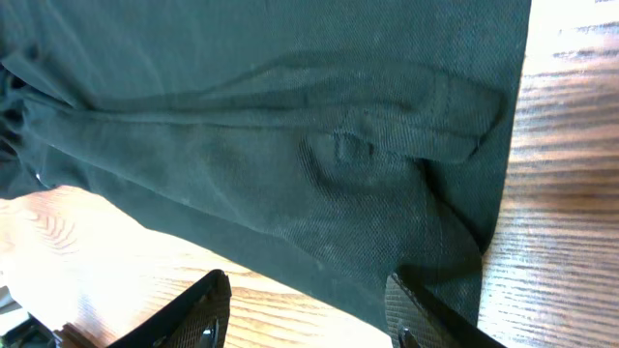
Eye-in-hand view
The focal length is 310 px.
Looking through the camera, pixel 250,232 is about 7 inches away.
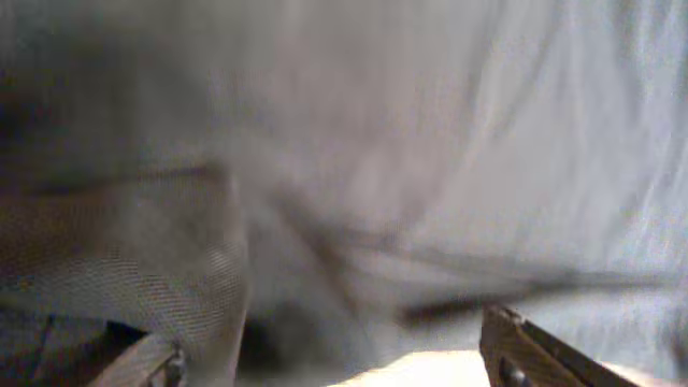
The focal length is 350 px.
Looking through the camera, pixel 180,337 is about 3 inches away.
